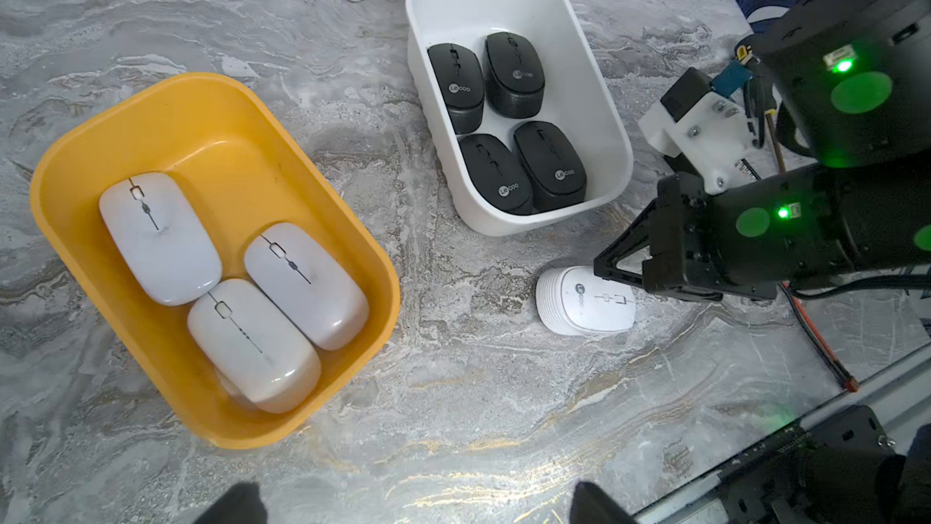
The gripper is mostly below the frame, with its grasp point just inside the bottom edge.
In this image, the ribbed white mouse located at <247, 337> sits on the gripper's left.
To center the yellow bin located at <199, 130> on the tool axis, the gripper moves 18.6 cm to the left and 6.1 cm up.
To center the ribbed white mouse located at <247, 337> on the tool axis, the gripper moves 12.7 cm to the left and 6.4 cm down.
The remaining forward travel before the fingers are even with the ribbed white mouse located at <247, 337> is 17.4 cm.
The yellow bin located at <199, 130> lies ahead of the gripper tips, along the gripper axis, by 28.1 cm.
